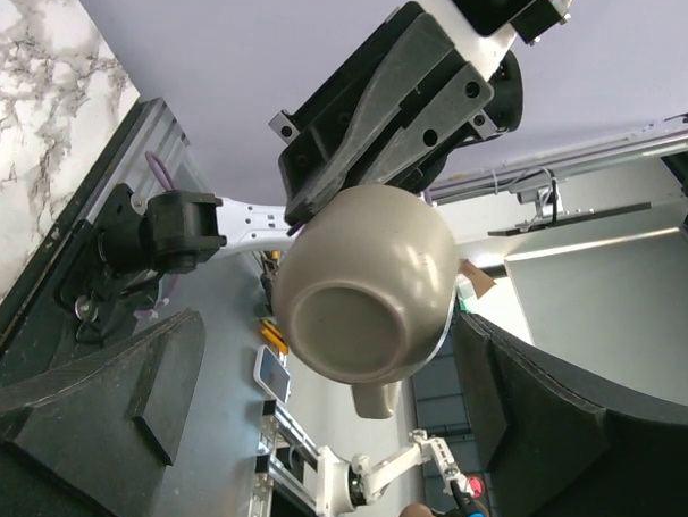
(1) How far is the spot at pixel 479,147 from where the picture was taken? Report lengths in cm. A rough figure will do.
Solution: 78 cm.
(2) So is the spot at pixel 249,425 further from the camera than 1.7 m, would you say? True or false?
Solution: False.
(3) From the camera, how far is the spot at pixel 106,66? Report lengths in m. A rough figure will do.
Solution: Around 0.62 m.
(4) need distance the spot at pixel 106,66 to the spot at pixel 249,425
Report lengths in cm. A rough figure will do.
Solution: That's roughly 62 cm.
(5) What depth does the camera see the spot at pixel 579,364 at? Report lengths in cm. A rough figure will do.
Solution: 259 cm.
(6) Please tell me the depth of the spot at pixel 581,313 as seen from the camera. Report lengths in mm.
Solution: Somewhere near 2804 mm.
